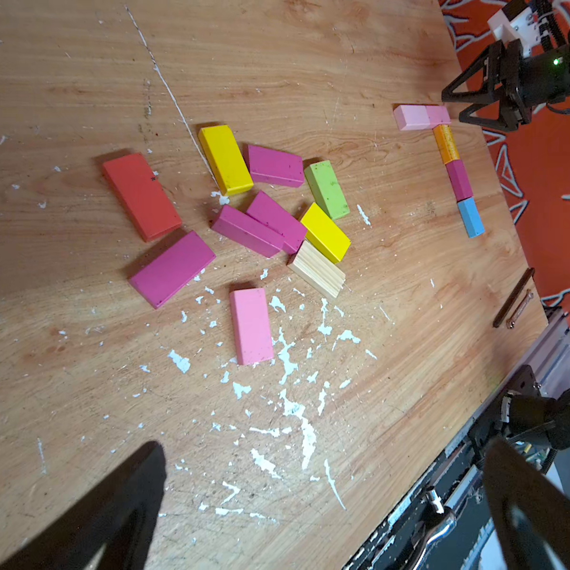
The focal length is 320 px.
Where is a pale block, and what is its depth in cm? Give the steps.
Pixel: (318, 270)
Edges: (297, 252), (341, 289)
Size in pixels = sqrt((341 - 297)^2 + (289 - 252)^2) = 57 px
Actual size ≈ 5.9 cm
Depth = focal length * actual size / size in pixels = 320 * 5.9 / 57 = 33.1 cm
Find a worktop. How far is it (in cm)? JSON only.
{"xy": [12, 98], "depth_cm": 22.3}
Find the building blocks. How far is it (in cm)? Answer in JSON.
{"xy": [248, 230], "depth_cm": 27.7}
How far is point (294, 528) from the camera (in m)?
0.277
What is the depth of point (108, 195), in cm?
24.5
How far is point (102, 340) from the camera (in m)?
0.227
